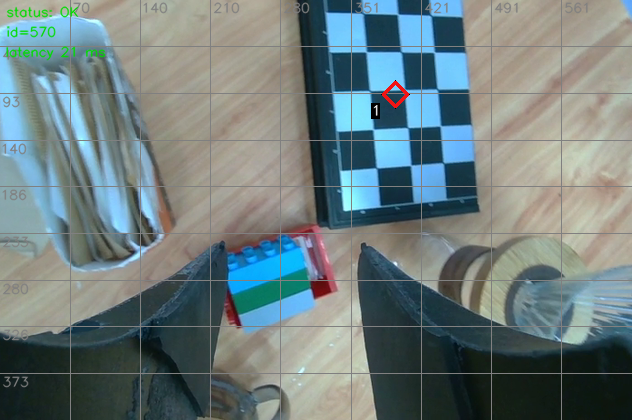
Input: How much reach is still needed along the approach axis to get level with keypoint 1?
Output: 23.2 centimeters
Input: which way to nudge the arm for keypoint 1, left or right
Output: right
